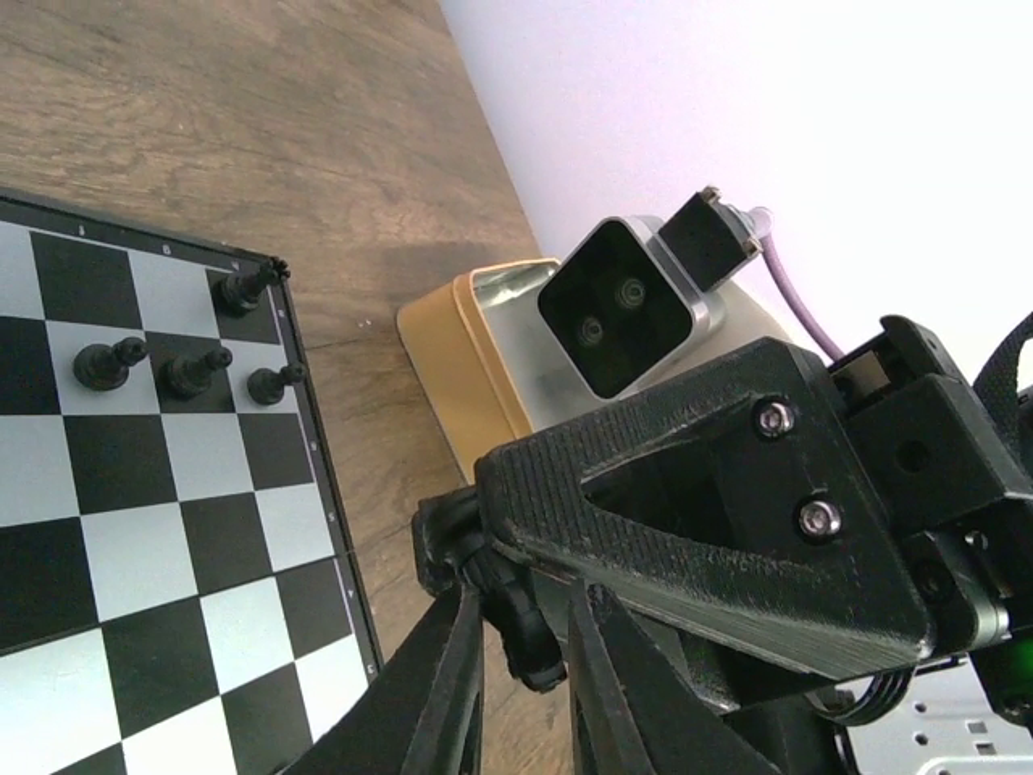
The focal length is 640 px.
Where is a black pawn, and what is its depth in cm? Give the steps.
Pixel: (102, 367)
Edges: (75, 372), (143, 359)
Span in pixels = √((143 − 75)² + (372 − 359)²) = 69 px
Actual span ≈ 2.3 cm
Distance = focal length × actual span ÷ span in pixels = 640 × 2.3 ÷ 69 = 21.3 cm
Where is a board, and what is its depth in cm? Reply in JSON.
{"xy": [188, 630], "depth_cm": 20.2}
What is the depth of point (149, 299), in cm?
23.1
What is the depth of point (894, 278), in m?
0.601
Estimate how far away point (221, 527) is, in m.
0.225
